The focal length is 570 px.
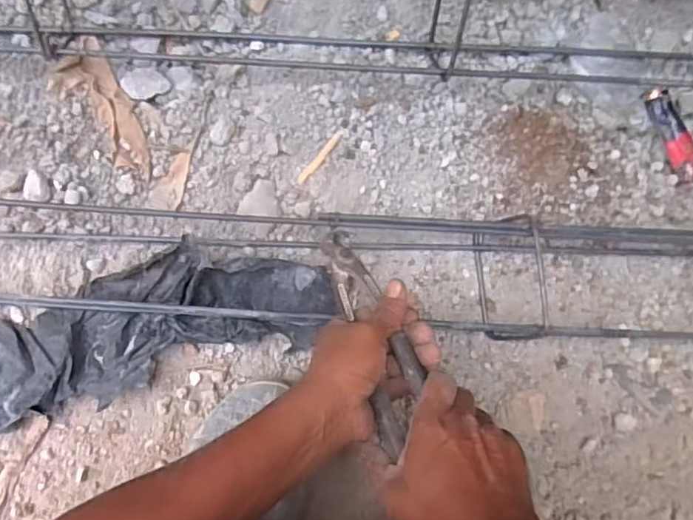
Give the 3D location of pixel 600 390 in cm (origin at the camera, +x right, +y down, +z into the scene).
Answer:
(25.5, 13.3, 59.0)

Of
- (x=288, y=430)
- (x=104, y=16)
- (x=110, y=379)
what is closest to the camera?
(x=288, y=430)

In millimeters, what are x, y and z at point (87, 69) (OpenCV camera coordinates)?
(-256, -188, 546)

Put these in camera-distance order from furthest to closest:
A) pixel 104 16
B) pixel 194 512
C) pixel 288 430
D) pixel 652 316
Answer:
pixel 652 316
pixel 104 16
pixel 288 430
pixel 194 512

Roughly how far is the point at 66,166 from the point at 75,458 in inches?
10.92

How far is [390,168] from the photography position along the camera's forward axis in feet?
1.924

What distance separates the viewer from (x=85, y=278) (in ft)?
1.725

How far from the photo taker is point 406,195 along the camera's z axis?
58.5 cm

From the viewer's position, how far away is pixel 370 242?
22.48 inches

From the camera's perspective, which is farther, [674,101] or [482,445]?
[674,101]

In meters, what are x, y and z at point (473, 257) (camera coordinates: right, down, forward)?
(0.129, -0.002, 0.594)

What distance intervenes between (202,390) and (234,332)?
0.063 metres

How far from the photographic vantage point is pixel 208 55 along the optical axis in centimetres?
56.9

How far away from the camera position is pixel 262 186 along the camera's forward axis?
56.1 cm

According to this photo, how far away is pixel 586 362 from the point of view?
1.957 feet

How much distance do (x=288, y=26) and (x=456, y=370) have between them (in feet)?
1.270

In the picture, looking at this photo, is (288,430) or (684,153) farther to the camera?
(684,153)

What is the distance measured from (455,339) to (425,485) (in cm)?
22.4

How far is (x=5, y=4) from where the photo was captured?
53.8 cm

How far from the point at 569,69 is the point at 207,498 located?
1.792 ft

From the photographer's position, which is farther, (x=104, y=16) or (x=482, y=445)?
(x=104, y=16)

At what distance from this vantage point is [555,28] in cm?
61.8

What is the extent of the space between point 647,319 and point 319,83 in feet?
1.368
